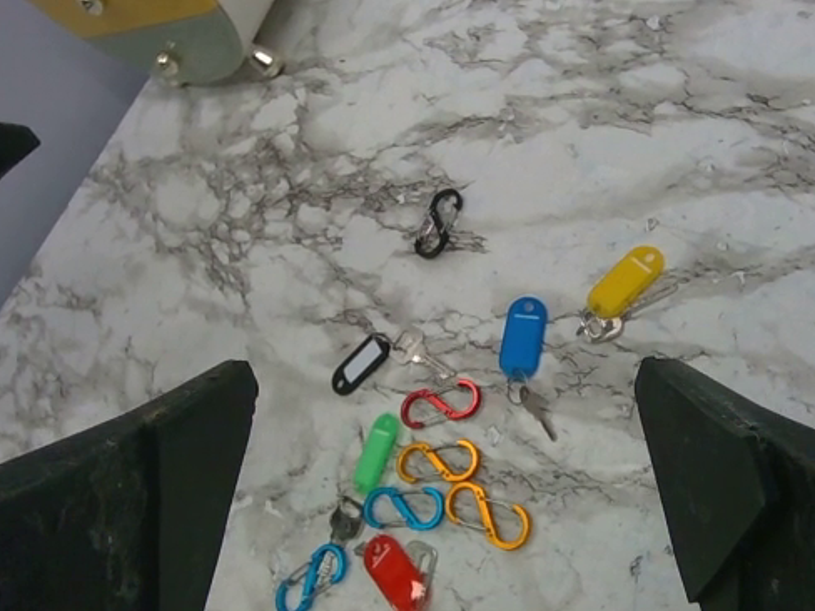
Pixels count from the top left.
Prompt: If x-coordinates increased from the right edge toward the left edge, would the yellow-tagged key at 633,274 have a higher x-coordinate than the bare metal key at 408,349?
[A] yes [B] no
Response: B

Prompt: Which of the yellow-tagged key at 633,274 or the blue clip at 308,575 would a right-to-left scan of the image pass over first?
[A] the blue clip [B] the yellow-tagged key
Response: B

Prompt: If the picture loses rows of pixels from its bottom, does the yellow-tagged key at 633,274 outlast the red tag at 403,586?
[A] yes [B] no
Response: A

